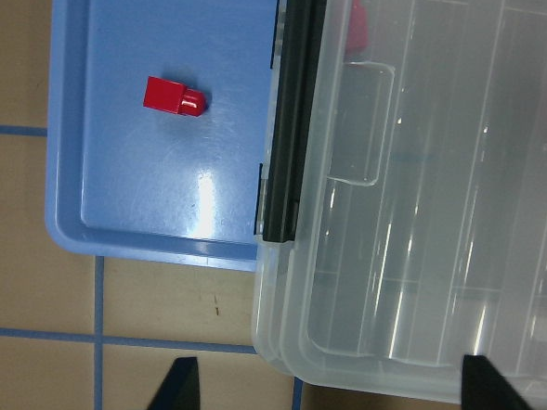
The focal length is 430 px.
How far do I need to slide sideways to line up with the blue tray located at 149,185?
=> Left: 179 millimetres.
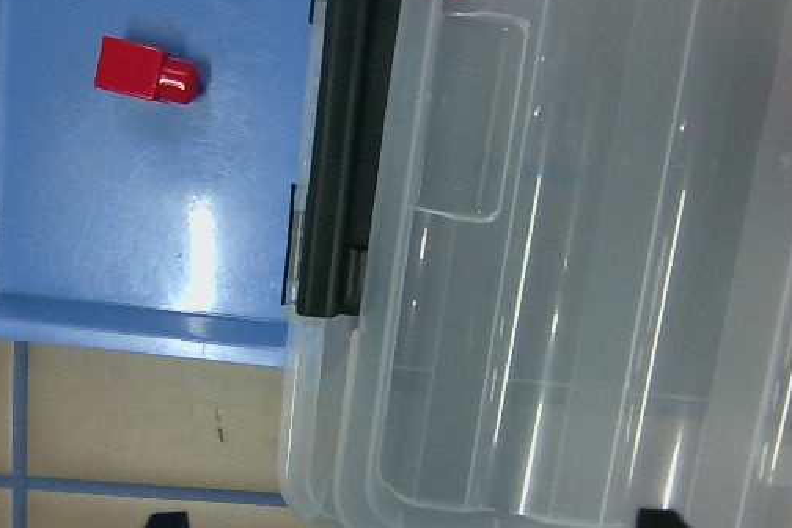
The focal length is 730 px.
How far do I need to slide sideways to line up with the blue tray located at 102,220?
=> Left: 182 millimetres.
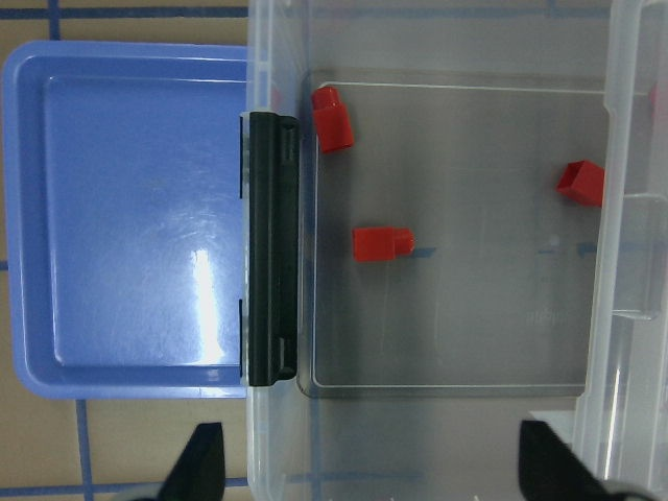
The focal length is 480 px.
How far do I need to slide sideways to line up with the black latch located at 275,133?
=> Left: 52 millimetres.
